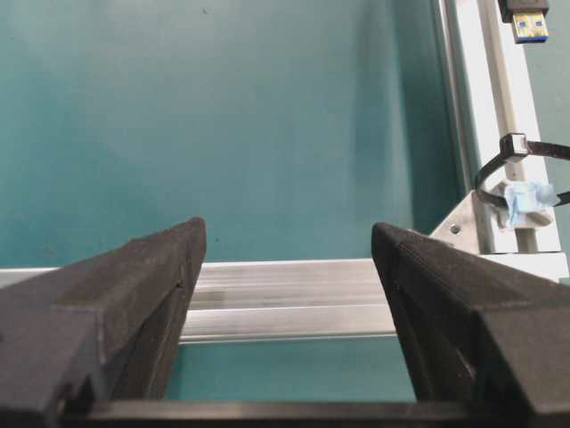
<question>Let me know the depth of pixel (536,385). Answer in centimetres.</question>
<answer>About 8.8 cm.</answer>
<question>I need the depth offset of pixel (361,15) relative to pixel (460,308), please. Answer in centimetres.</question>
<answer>Pixel (361,15) is 19.7 cm farther back.</answer>
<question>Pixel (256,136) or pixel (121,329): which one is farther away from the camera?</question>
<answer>Probably pixel (256,136).</answer>
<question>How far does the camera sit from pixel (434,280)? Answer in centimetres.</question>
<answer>The depth is 11.8 cm.</answer>
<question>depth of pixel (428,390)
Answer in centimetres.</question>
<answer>12.0 cm, roughly.</answer>
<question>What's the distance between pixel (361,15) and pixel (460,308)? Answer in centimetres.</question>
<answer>I'd say 23.1 cm.</answer>
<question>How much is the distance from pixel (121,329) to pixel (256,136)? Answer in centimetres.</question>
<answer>The distance is about 18.3 cm.</answer>
